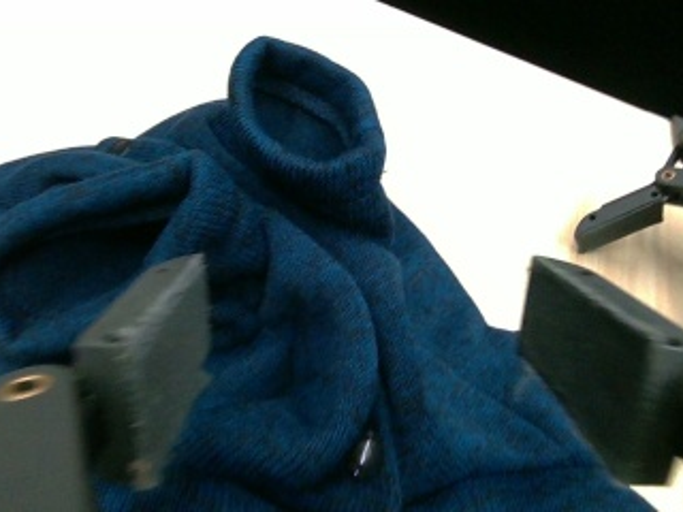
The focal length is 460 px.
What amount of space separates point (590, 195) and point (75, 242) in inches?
10.56

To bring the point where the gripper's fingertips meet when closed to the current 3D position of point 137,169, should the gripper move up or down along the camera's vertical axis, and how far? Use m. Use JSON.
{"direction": "up", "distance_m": 0.032}

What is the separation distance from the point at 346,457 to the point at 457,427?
0.04 metres

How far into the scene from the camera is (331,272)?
134 mm

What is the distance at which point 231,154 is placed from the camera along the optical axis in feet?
0.49

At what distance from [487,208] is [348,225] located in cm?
12.9

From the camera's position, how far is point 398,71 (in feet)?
1.02

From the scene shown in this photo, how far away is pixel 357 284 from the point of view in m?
0.14

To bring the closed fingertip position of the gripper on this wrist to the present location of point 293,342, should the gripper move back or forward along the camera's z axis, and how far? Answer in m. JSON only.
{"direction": "forward", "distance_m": 0.032}

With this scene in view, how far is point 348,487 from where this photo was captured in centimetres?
11.8

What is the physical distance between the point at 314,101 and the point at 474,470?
4.96 inches

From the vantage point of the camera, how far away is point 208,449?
113 millimetres

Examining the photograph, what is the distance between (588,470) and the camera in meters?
0.14

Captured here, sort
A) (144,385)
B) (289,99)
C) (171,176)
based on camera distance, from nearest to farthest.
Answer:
(144,385), (171,176), (289,99)

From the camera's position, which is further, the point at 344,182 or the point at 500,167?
the point at 500,167

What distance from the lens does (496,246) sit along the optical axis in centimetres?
23.8

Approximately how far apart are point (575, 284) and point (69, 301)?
141mm

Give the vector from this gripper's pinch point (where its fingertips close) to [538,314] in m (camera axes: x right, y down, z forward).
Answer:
(0.034, 0.006, -0.017)

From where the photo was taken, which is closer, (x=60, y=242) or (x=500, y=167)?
(x=60, y=242)

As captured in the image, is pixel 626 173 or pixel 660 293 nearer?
pixel 660 293

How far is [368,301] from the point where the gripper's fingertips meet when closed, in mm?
27

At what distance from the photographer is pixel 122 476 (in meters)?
0.07

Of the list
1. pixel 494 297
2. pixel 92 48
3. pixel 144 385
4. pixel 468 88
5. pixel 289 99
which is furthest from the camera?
pixel 468 88

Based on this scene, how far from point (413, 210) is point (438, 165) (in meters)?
0.04

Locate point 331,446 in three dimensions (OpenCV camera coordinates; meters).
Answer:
(-0.003, 0.048, 0.116)

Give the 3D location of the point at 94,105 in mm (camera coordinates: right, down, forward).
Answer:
(-129, -79, 234)

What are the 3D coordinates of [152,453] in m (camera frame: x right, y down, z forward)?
(-0.028, 0.030, 0.068)
